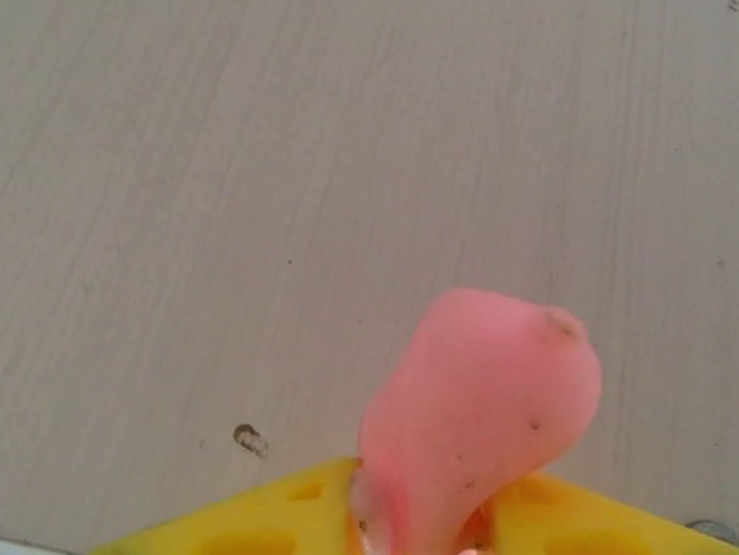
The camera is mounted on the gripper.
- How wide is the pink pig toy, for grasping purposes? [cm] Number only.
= 2.2
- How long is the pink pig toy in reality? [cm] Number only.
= 4.1
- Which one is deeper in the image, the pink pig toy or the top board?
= top board
